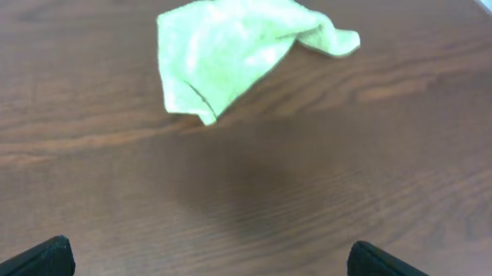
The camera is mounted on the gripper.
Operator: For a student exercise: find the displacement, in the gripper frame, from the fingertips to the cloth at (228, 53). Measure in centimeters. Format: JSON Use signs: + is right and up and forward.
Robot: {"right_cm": 2.2, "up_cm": 4.3, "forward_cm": 28.1}
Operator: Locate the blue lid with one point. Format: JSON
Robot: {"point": null}
